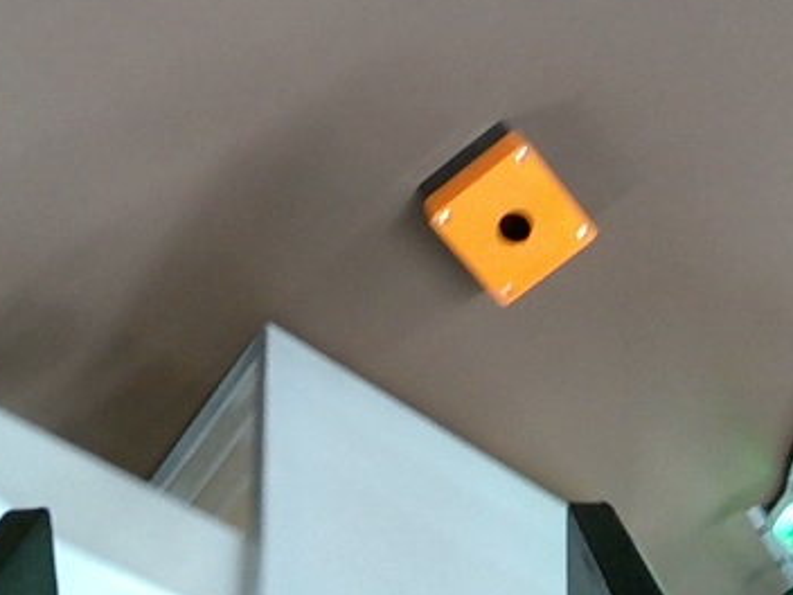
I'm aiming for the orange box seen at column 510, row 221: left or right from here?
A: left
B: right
B
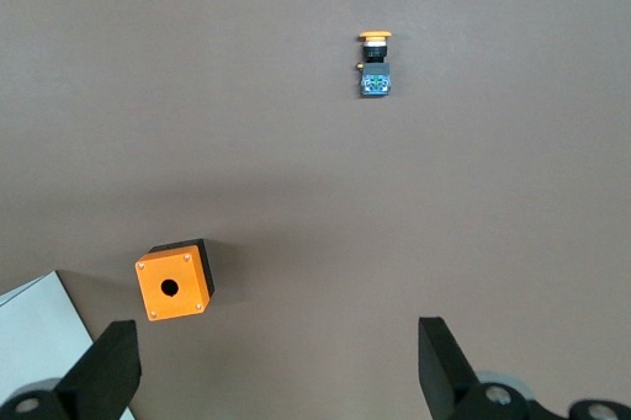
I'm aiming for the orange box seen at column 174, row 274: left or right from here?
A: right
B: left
B
